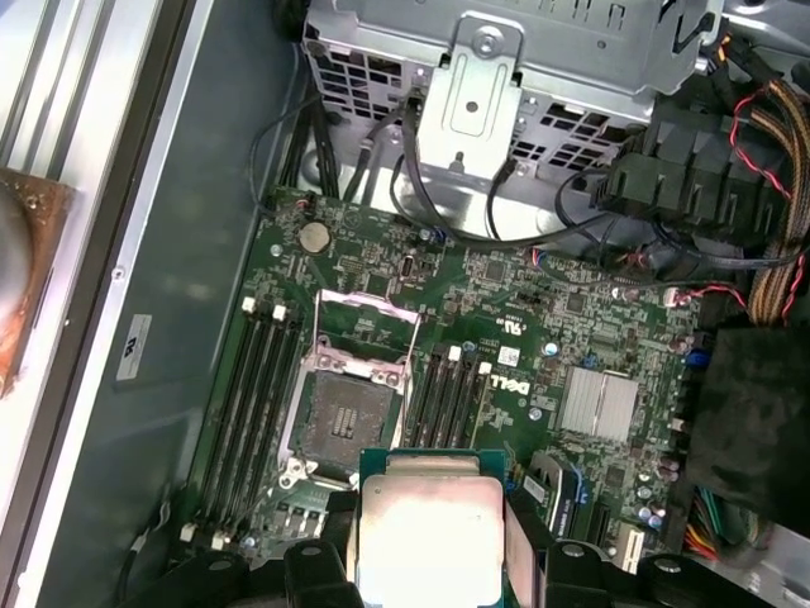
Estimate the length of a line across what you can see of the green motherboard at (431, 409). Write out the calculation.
Physical size: about 30.2 cm
Edge pixels: (222, 356), (666, 470)
Size in the image = sqrt((666 - 222)^2 + (470 - 356)^2) = 458 px
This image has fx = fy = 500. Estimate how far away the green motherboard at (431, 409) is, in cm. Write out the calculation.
Distance from the camera = focal length * physical size / size in the image = 500 * 30.2 / 458 = 33.0 cm
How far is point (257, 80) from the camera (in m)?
0.277
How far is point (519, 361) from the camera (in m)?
0.335
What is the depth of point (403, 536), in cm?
14.4
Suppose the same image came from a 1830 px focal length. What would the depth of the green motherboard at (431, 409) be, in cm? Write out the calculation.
Distance from the camera = focal length * physical size / size in the image = 1830 * 30.2 / 458 = 120.7 cm
